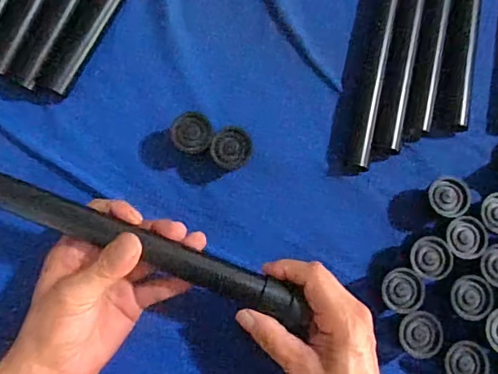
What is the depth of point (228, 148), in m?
0.401
